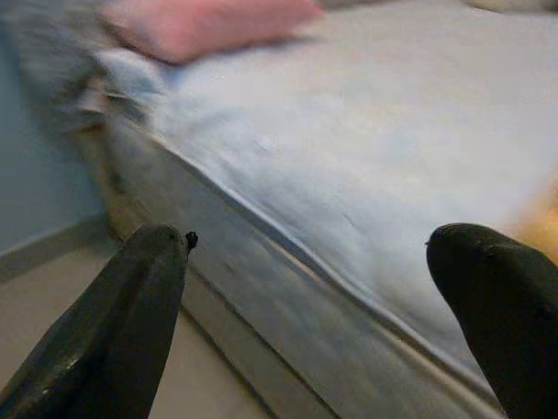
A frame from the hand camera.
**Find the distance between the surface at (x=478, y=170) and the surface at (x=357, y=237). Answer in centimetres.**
Approximately 15.4 centimetres.

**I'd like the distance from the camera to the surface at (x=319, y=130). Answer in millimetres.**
I'd estimate 483 millimetres.

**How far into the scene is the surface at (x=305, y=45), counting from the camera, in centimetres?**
Depth: 77.4 centimetres.

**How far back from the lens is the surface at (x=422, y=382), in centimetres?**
Looks like 30.8 centimetres.

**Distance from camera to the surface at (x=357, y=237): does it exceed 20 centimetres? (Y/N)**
Y

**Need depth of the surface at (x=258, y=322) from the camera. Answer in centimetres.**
55.1 centimetres, roughly.

